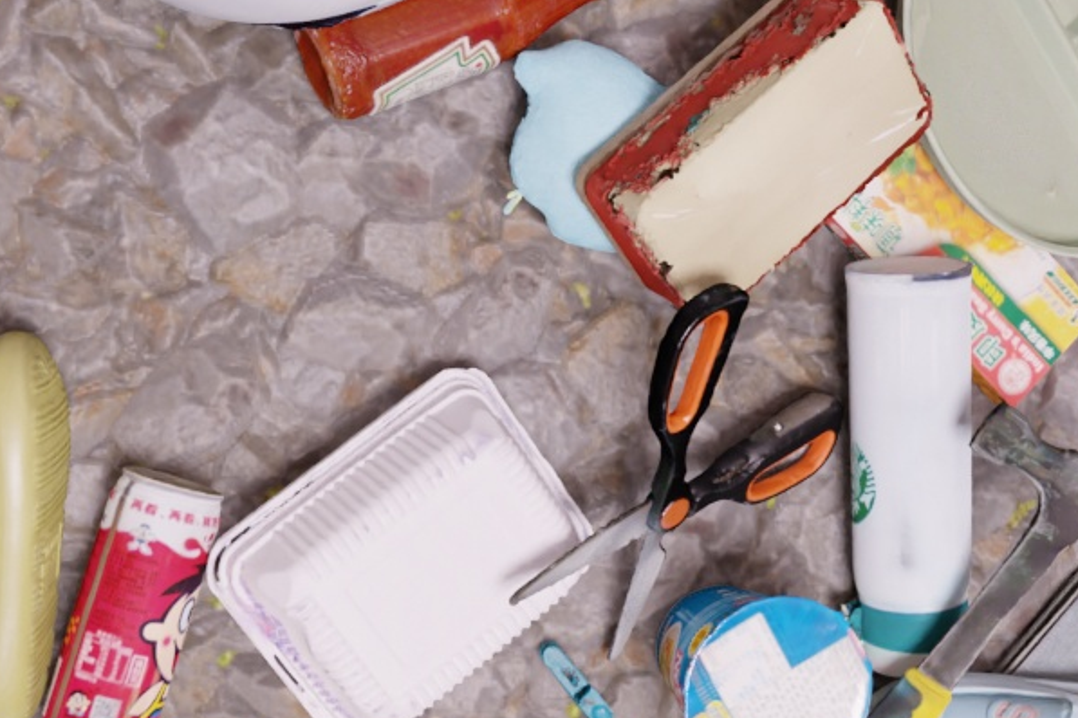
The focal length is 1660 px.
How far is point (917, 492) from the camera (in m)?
0.854
